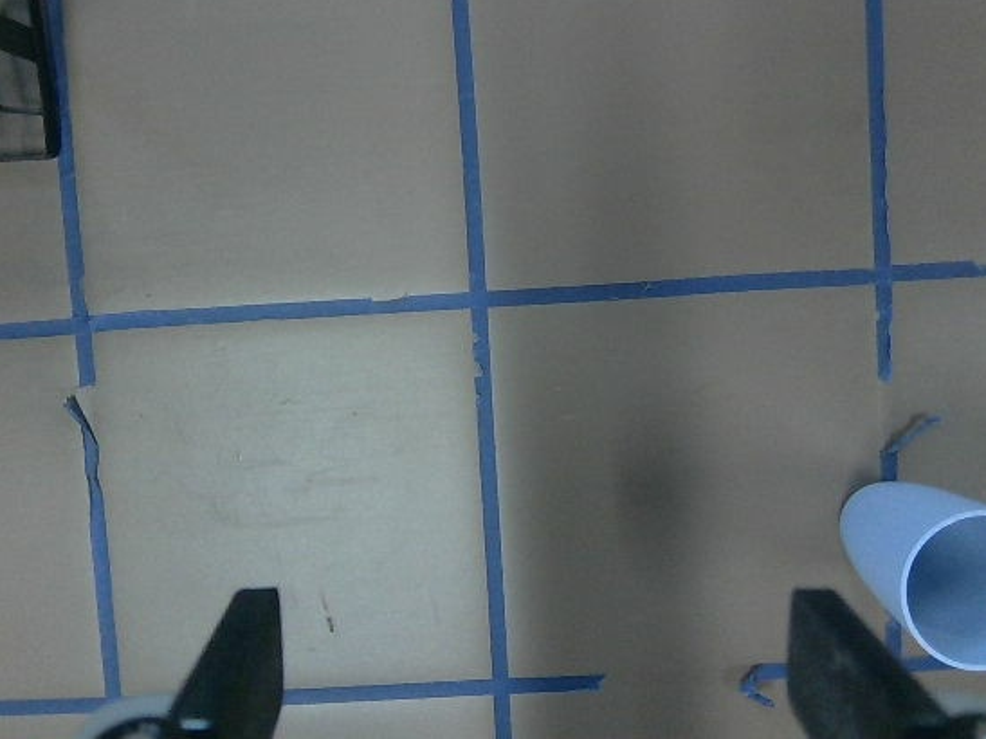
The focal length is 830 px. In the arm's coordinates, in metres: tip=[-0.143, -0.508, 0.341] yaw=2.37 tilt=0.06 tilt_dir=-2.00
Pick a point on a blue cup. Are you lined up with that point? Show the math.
Blue cup: pixel (947, 559)
Spot straight below the gripper: (498, 378)
Offset right in the picture ≈ 0.259 m
Offset up in the picture ≈ -0.107 m
Picture right, in the arm's axes = (cos(yaw), sin(yaw)) = (cos(2.37), sin(2.37)) = (-0.717, 0.697)
Picture up, in the arm's axes = (-sin(yaw), cos(yaw)) = (-0.697, -0.717)
Move = offset right * picture right + offset up * picture up = 0.259 * (-0.717, 0.697) + (-0.107) * (-0.697, -0.717) = (-0.111, 0.257) m
Target = tip + move = (-0.143, -0.508) + (-0.111, 0.257) = (-0.254, -0.251) m
Distance to move = sqrt((-0.111)^2 + 0.257^2) = 0.280 m
Lined up (within 0.02 m)? 0.280 >= 0.02, so no
